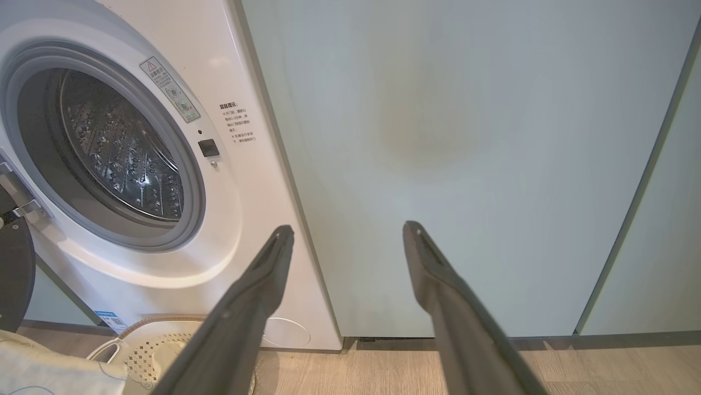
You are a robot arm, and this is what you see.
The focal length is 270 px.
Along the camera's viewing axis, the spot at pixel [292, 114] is 30 cm out.
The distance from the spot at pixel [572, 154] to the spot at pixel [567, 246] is 14 cm.
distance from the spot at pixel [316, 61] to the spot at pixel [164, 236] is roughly 40 cm
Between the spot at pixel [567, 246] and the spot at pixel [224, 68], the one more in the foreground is the spot at pixel [224, 68].
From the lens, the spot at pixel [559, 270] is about 38 cm away.
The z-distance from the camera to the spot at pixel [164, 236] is 46 cm.
